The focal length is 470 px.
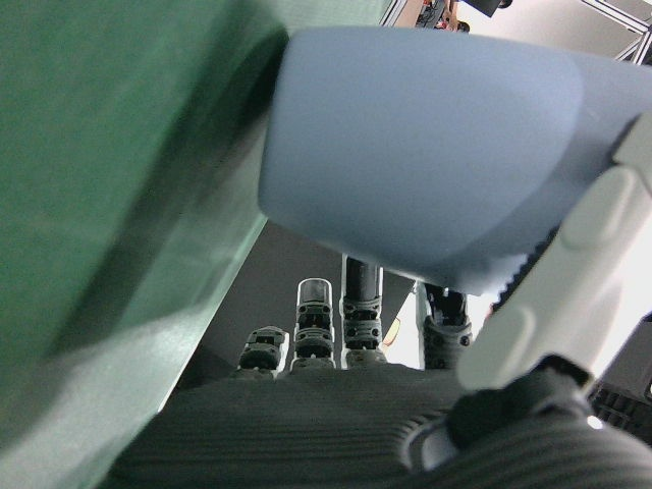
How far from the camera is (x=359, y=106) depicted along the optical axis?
104mm

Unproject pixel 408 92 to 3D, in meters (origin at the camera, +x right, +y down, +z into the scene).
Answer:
(0.017, -0.034, 0.102)

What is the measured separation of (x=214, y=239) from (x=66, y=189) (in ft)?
0.328

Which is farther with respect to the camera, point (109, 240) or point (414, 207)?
point (414, 207)

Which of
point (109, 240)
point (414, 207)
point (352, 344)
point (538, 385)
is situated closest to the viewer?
point (538, 385)

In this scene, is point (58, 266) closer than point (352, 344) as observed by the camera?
Yes

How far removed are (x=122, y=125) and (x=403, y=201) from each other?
0.199 ft

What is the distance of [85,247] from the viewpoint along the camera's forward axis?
0.080 m

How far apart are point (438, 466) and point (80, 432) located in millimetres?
107

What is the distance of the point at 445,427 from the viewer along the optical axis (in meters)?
0.075

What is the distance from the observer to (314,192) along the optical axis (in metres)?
0.110

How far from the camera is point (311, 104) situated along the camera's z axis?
106 mm

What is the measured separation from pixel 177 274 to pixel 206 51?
74mm

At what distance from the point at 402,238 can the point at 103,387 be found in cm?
9.0

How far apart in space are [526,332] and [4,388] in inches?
3.37

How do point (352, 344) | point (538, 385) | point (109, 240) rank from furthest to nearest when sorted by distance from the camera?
point (352, 344)
point (109, 240)
point (538, 385)

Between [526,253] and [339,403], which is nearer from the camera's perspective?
[339,403]

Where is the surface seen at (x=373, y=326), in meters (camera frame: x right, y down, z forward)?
(0.022, 0.037, 0.222)

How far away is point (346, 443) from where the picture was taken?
0.244 ft

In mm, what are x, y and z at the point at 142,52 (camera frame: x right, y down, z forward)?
(-26, -28, 67)

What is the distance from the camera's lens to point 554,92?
9.8 centimetres

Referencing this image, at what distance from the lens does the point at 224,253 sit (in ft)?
0.673

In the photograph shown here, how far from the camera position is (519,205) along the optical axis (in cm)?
10.1
